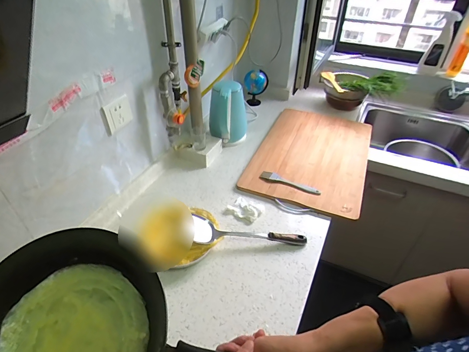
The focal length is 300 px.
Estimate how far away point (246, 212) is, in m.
0.90
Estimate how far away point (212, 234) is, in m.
0.77
